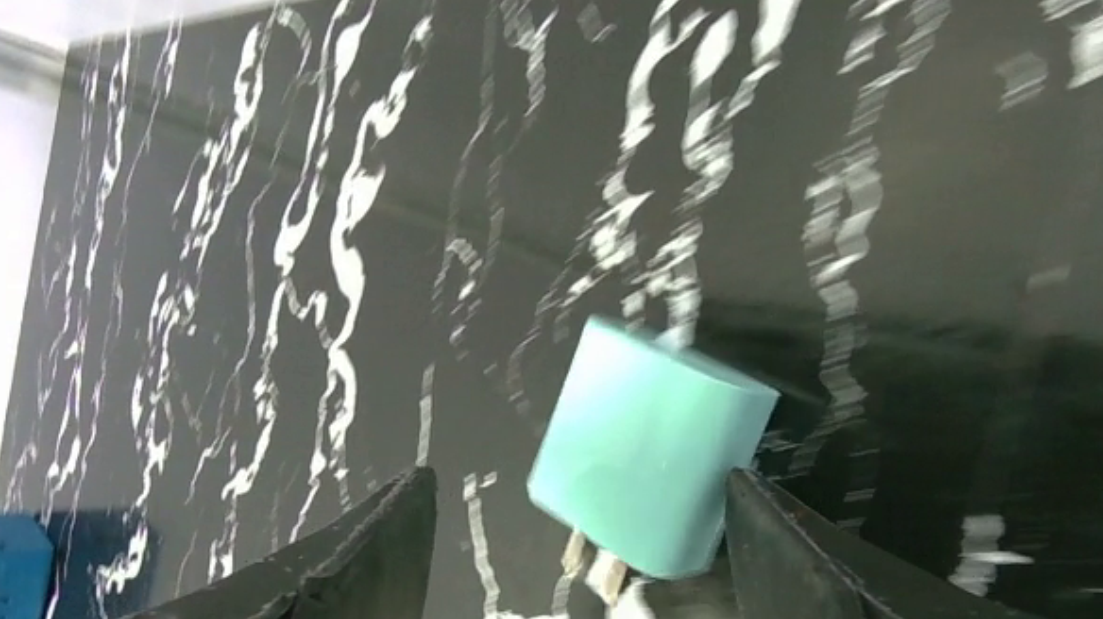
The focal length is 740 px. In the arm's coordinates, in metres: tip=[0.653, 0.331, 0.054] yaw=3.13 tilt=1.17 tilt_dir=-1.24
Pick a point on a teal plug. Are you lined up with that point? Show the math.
Teal plug: pixel (652, 423)
Going straight down, the gripper lands at: (604, 487)
Offset right in the picture ~ 0.013 m
Offset up in the picture ~ 0.012 m
Picture right, in the arm's axes = (cos(yaw), sin(yaw)) = (cos(3.13), sin(3.13)) = (-1.000, 0.012)
Picture up, in the arm's axes = (-sin(yaw), cos(yaw)) = (-0.012, -1.000)
Move = offset right * picture right + offset up * picture up = 0.013 * (-1.000, 0.012) + 0.012 * (-0.012, -1.000) = (-0.013, -0.012) m
New position = tip + move = (0.653, 0.331) + (-0.013, -0.012) = (0.640, 0.319) m
Distance to move = sqrt((-0.013)**2 + (-0.012)**2) = 0.018 m
Lined up (within 0.02 m)? 0.018 < 0.02, so yes
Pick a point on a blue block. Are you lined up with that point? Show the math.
Blue block: pixel (16, 552)
Going straight down, the gripper lands at: (604, 487)
Offset right in the picture ~ -0.418 m
Offset up in the picture ~ -0.023 m
Picture right, in the arm's axes = (cos(yaw), sin(yaw)) = (cos(3.13), sin(3.13)) = (-1.000, 0.012)
Picture up, in the arm's axes = (-sin(yaw), cos(yaw)) = (-0.012, -1.000)
Move = offset right * picture right + offset up * picture up = -0.418 * (-1.000, 0.012) + (-0.023) * (-0.012, -1.000) = (0.418, 0.018) m
New position = tip + move = (0.653, 0.331) + (0.418, 0.018) = (1.071, 0.349) m
Distance to move = sqrt(0.418**2 + 0.018**2) = 0.418 m
Lined up (within 0.02 m)? 0.418 >= 0.02, so no
